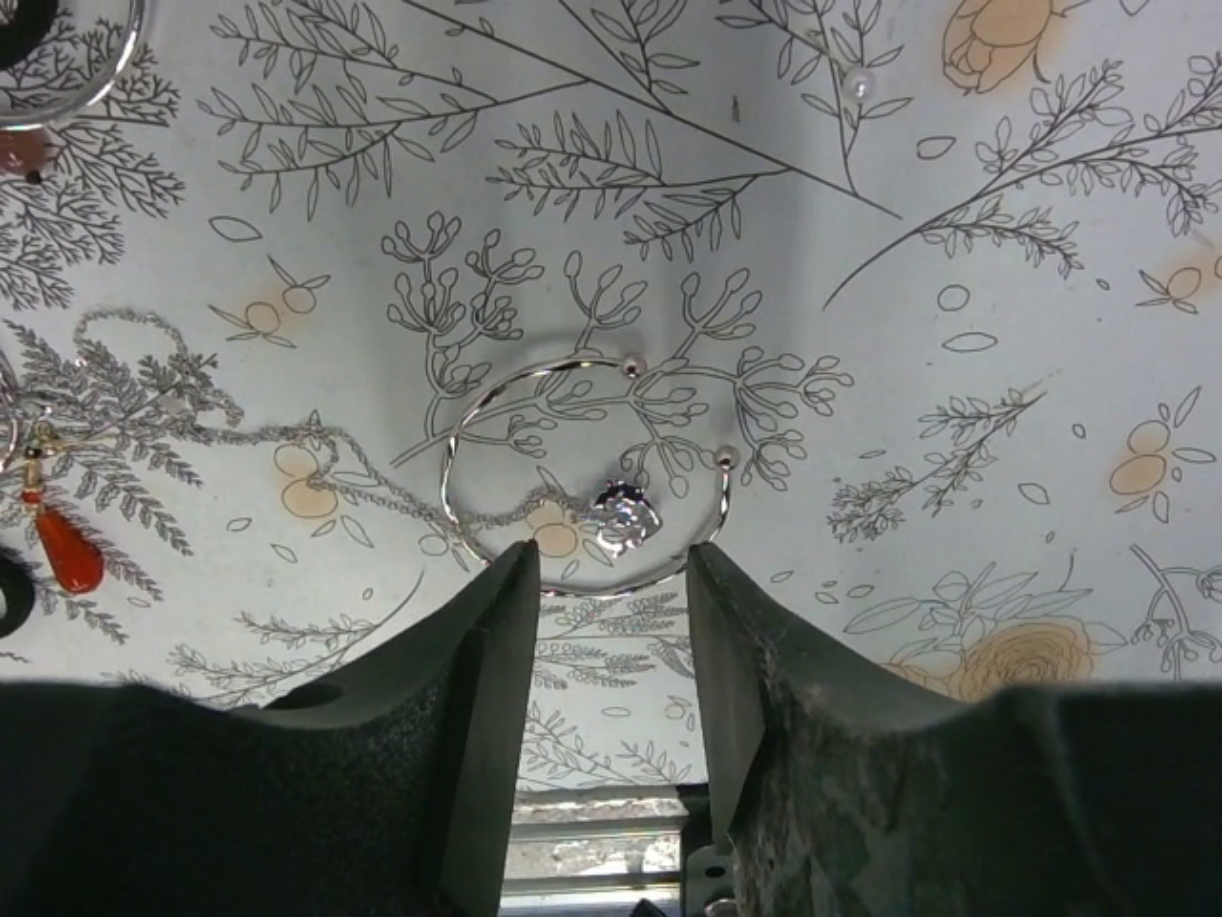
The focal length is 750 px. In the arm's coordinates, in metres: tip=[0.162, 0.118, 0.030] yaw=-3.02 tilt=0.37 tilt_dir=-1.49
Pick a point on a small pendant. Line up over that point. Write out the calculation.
Small pendant: pixel (79, 564)
Spot straight below the gripper: (614, 490)
Error right in the image ≈ -0.126 m
Error up in the image ≈ -0.015 m
Image right, in the arm's axes = (cos(yaw), sin(yaw)) = (cos(-3.02), sin(-3.02)) = (-0.993, -0.121)
Image up, in the arm's axes = (-sin(yaw), cos(yaw)) = (0.121, -0.993)
Move = error right × image right + error up × image up = -0.126 × (-0.993, -0.121) + (-0.015) × (0.121, -0.993) = (0.123, 0.030) m
Target = tip + move = (0.162, 0.118) + (0.123, 0.030) = (0.285, 0.148) m
Length of the move = √(0.123² + 0.030²) = 0.127 m
Lined up before moving (within 0.02 m)? 0.127 ≥ 0.02, so no
